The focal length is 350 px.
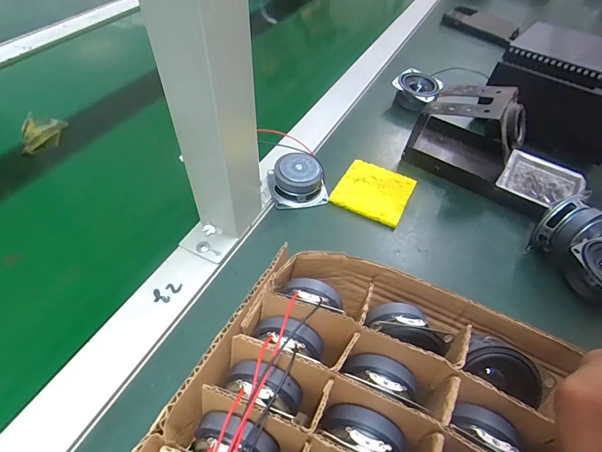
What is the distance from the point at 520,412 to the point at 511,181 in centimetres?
23.7

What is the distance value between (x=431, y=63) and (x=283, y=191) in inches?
20.59

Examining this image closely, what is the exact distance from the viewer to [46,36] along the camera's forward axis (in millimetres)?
508

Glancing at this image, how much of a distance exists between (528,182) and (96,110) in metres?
0.47

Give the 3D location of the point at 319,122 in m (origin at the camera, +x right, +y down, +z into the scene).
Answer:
(0.022, -0.121, 0.406)

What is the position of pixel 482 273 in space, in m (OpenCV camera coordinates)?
(0.149, 0.039, 0.285)

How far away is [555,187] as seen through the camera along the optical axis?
1.108 ft

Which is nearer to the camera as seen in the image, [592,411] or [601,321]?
[592,411]

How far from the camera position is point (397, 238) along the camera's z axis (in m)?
0.30

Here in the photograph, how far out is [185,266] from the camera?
0.894ft

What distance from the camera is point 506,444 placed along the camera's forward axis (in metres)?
0.17

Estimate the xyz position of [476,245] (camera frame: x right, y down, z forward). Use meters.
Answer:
(0.154, 0.017, 0.302)

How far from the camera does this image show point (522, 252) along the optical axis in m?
0.30

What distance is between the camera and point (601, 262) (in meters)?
0.27

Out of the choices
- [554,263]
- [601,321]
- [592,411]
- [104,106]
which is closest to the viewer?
[592,411]

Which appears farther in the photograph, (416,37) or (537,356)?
(416,37)

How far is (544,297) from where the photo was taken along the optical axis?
27.7 centimetres

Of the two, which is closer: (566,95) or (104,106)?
(566,95)

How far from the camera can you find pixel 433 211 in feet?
1.07

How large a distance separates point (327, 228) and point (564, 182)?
0.24m

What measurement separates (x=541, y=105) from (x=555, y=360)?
0.29m

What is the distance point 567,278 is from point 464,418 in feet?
0.56

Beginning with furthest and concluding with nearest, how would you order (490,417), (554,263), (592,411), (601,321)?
(554,263)
(601,321)
(490,417)
(592,411)
